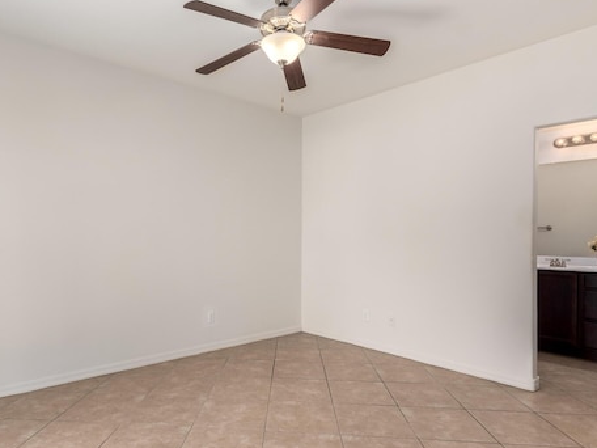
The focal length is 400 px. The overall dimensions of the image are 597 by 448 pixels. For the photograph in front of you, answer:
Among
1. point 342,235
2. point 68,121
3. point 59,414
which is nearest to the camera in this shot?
point 59,414

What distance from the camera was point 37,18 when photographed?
2449 millimetres

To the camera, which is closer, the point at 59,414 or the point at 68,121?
the point at 59,414

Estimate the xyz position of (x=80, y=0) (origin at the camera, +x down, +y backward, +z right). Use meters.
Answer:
(-1.36, -2.28, -1.32)

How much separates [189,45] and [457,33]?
1.90 m

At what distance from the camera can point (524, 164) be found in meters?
3.18

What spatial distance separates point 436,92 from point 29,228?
11.5ft

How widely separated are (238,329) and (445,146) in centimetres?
261

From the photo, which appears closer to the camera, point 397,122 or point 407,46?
point 407,46

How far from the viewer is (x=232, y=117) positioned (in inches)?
159

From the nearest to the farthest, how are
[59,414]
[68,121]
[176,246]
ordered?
[59,414] < [68,121] < [176,246]

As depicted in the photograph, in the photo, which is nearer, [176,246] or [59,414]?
[59,414]

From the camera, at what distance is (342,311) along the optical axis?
4.32 m

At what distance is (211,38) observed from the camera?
2.77m

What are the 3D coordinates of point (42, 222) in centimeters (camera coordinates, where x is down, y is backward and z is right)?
(-1, -275, -188)

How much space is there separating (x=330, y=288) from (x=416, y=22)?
8.84 feet

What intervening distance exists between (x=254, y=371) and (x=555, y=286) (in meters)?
3.05

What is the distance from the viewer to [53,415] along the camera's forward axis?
2.34m

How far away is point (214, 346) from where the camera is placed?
382 centimetres

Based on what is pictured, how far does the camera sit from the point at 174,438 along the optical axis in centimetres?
217

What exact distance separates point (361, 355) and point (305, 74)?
2607mm

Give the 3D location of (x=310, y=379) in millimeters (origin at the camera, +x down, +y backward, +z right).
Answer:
(1216, -3173, 85)

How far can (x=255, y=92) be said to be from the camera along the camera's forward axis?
3.87 m
